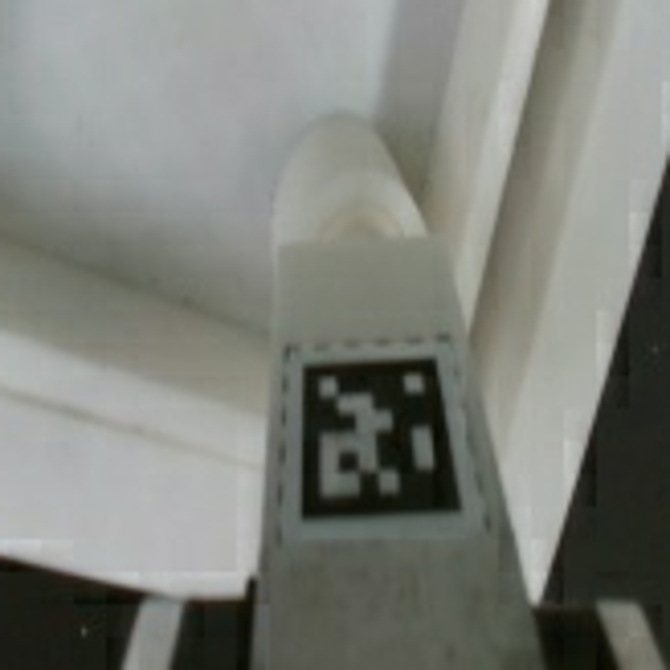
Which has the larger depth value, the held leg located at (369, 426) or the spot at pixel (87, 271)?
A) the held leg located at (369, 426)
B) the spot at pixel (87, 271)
B) the spot at pixel (87, 271)
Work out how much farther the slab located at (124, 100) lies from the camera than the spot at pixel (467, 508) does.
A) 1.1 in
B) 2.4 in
B) 2.4 in
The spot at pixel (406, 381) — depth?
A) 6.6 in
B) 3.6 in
B) 3.6 in
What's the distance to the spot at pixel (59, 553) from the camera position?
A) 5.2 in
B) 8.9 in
A) 5.2 in
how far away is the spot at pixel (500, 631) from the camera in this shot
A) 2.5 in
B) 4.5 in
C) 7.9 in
A) 2.5 in
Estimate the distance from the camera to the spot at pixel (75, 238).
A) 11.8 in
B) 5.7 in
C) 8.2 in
B) 5.7 in
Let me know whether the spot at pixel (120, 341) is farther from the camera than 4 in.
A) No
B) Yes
B) Yes
